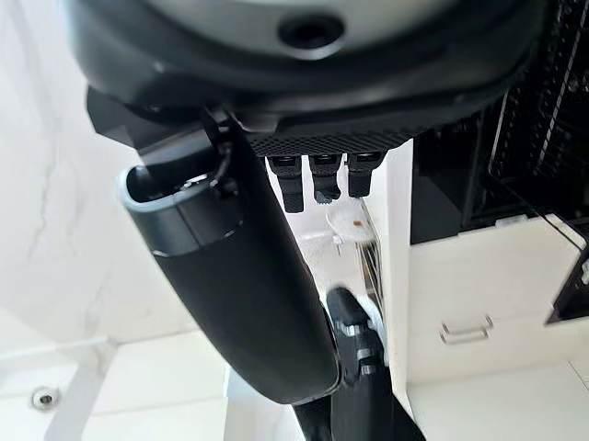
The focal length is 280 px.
**Determine the distance from pixel (224,112) to pixel (219,320).
(a) 2.9 centimeters
(b) 5.2 centimeters**
b

**Does the camera see pixel (516,99) from a shorter distance than pixel (224,112)?
(a) No
(b) Yes**
a

**How far away from the viewer does pixel (281,346) sit?
(a) 3.1 centimeters
(b) 5.1 centimeters
(c) 1.9 centimeters
(d) 8.3 centimeters**
d

